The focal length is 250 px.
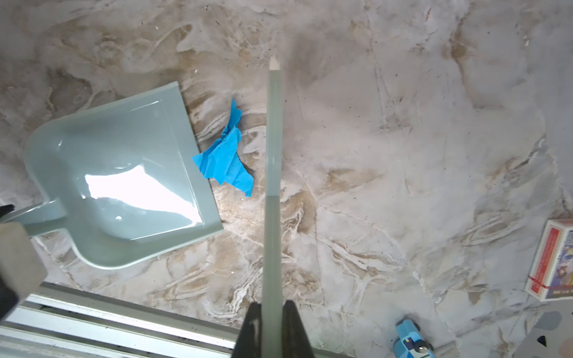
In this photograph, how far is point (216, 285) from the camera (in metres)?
0.259

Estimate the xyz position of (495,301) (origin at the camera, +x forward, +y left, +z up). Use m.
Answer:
(0.317, -0.252, -0.138)

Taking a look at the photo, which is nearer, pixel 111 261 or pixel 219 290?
pixel 111 261

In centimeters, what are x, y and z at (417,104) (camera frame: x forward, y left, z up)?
(23.3, -11.9, 6.4)

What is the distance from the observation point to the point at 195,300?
262 millimetres

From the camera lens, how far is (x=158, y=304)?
258 millimetres

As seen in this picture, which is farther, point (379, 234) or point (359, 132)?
point (379, 234)

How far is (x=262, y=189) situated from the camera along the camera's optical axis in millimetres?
236

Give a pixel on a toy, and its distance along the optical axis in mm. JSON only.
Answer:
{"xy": [416, 349], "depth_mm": 289}

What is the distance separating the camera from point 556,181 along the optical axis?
0.910 feet

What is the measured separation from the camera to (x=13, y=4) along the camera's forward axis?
16.7 cm

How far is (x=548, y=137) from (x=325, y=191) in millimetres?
228

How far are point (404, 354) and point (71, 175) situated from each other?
0.386 m

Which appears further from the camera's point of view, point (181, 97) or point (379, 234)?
point (379, 234)

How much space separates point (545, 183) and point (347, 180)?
21.4 centimetres

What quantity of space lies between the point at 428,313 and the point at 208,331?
26.0cm

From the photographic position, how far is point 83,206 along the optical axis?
0.205m

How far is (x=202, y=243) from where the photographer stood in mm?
243
